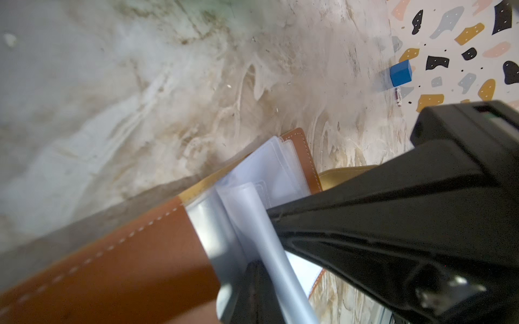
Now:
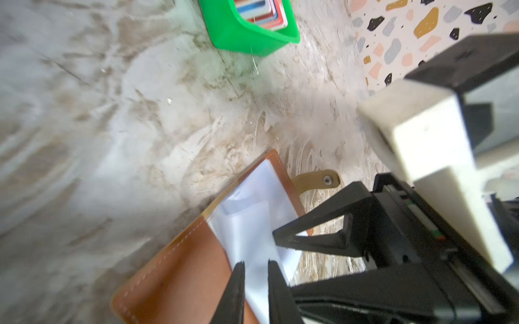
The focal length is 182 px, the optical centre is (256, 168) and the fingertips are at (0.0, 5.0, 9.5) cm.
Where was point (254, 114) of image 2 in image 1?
[235, 70]
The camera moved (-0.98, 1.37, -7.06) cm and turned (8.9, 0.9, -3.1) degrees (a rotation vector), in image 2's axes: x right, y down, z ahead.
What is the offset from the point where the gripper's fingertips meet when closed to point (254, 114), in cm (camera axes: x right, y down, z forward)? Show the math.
In image 1: (235, 70)
Lens distortion: small
Corrected for the turn = (235, 70) rotated by (-8.9, -0.9, 3.1) degrees = (238, 103)
Parallax in x = 238 - 254 = -16 px
Pixels from centre = 238 - 256 = -18 px
Depth = (focal length * move right - pixels from centre * move ahead) / parallax = (182 * (-0.98) - (-18) * (-7.06)) / (-16) = (-178.36 - 127.08) / (-16) = -305.44 / (-16) = 19.1 cm
Right of the camera: about -0.2 cm
Down from the camera: about -5.3 cm
From the fingertips = (right, down, depth) - fingertips = (-0.2, -5.3, 19.1) - (0.0, 5.0, 9.5) = (-0.2, -10.3, 9.6) cm
Between the fingers? no
